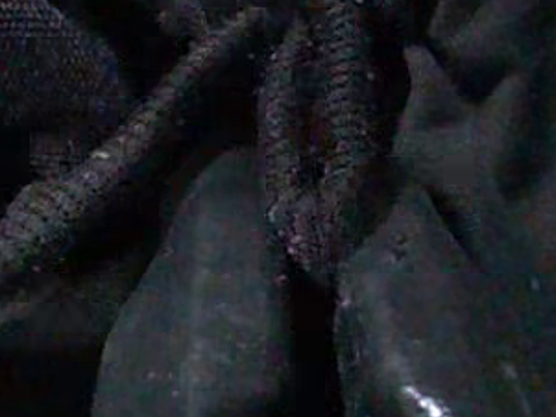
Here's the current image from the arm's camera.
**Question:** Give me the depth of the spot at (259, 262). Answer in a sentence.
**Answer:** The image puts the spot at (259, 262) at a depth of 6.6 centimetres.

**Question:** Where along the depth axis is the spot at (268, 72), counting from the camera? Answer in a sentence.
**Answer:** Relative to the camera, the spot at (268, 72) sits at a depth of 7.8 centimetres.

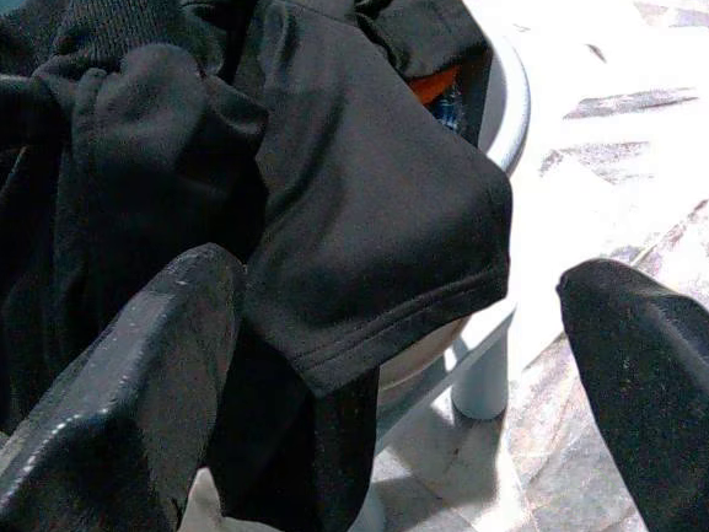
**Question:** Give me the depth of the spot at (285, 127). Answer in a sentence.
**Answer:** The image puts the spot at (285, 127) at a depth of 25.1 centimetres.

**Question:** Where along the depth axis is the spot at (296, 252), counting from the camera? Answer in a sentence.
**Answer:** Relative to the camera, the spot at (296, 252) sits at a depth of 20.9 centimetres.

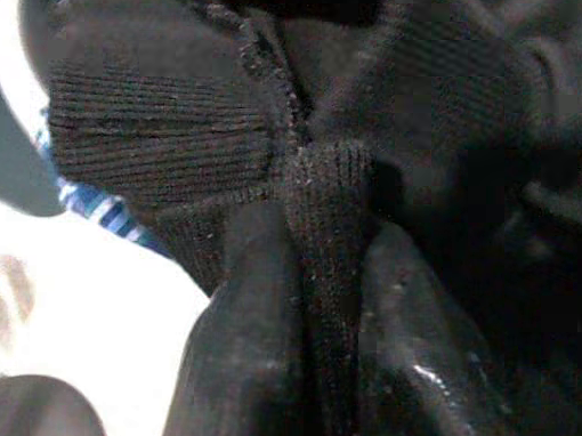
**Question:** Give me the depth of the spot at (63, 95). Answer in a sentence.
**Answer:** The image puts the spot at (63, 95) at a depth of 10.2 centimetres.

**Question:** Where along the depth axis is the spot at (347, 424), counting from the camera? Answer in a sentence.
**Answer:** Relative to the camera, the spot at (347, 424) sits at a depth of 7.0 centimetres.

